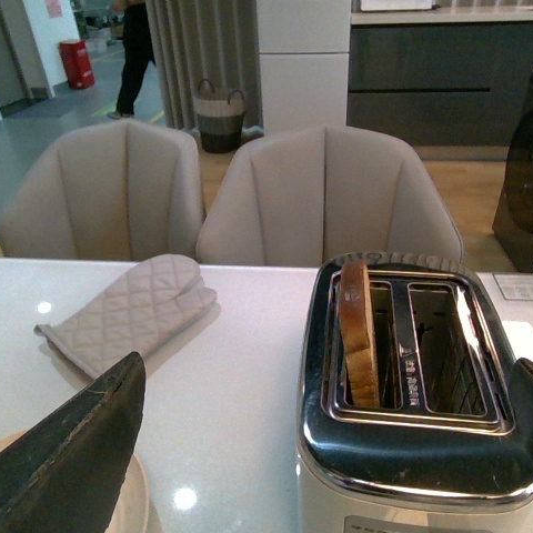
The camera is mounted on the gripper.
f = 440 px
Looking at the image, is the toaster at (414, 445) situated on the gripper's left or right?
right
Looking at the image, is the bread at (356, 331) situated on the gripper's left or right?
right
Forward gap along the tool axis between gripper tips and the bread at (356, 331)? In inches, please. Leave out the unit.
6.5
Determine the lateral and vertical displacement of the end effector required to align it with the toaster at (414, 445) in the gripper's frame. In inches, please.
right by 2.6, then down by 5.8
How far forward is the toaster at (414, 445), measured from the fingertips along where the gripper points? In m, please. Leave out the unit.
0.097
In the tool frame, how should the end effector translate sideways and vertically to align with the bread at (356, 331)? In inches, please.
right by 1.5, then down by 4.6
